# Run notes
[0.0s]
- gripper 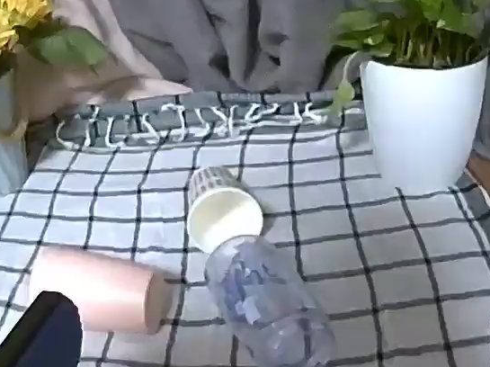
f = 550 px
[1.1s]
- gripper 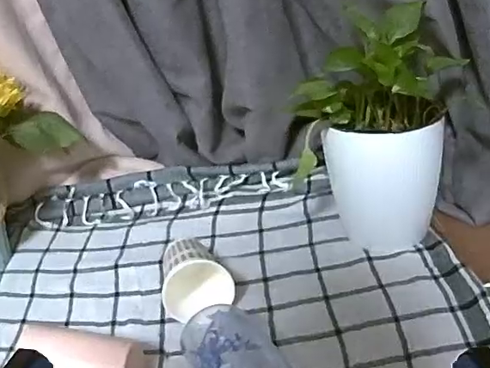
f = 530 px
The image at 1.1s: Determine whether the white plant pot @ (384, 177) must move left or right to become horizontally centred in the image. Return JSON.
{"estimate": "left"}
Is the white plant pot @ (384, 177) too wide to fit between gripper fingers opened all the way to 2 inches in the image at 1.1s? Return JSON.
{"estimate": true}
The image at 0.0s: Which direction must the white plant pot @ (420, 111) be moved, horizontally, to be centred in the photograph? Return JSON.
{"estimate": "left"}
